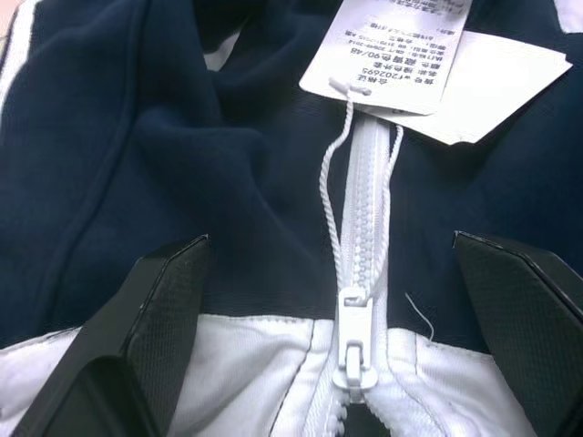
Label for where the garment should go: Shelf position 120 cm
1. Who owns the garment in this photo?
The photo can't show who owns it.
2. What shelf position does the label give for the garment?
120 cm
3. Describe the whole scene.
A navy and white garment lies spread out, with a white zipper running down its middle. Paper tags hang from a white string near the top. Two dark gripper fingers reach in from the left and right sides.
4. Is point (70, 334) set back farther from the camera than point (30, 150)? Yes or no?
no
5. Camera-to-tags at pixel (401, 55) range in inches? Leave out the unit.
5.1
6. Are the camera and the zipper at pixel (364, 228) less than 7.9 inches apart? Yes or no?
yes
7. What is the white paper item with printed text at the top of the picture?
A clothing tag
